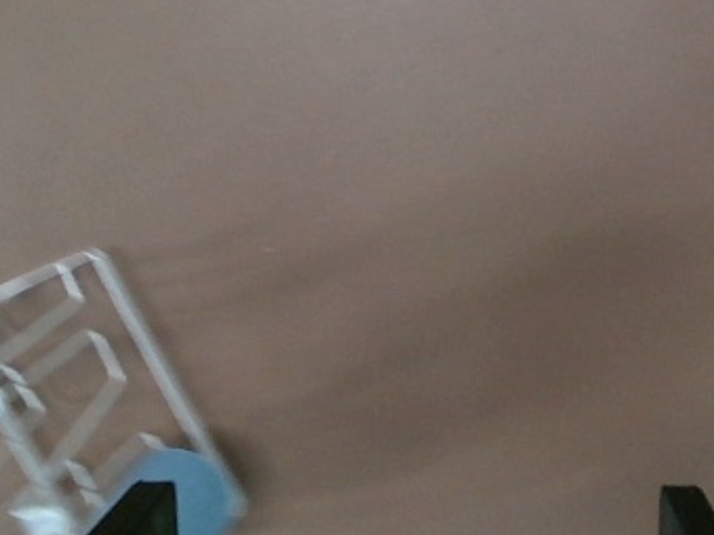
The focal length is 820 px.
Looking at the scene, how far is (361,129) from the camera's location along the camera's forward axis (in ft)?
1.855

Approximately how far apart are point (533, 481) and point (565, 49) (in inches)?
12.90

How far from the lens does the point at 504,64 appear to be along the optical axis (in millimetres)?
536

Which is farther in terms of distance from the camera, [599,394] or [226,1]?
[599,394]

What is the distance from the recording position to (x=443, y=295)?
0.595 m

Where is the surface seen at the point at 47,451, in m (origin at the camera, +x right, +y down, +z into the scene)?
(-0.234, 0.139, 0.681)

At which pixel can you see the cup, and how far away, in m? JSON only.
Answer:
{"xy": [196, 504], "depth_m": 0.604}

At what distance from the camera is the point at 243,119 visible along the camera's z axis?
0.575 meters

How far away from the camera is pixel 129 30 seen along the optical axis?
1.862 ft

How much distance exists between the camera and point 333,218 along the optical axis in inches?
23.15

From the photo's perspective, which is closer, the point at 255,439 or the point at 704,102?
the point at 704,102

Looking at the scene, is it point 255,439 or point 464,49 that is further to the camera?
point 255,439

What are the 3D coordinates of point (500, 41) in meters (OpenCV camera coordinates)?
(0.096, -0.152, 0.532)

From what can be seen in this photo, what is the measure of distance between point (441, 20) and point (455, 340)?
231mm

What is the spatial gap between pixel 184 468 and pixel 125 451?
73 millimetres

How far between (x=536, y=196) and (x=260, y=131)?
0.198 meters

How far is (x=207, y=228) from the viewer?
0.604 metres

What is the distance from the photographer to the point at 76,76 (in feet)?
1.914
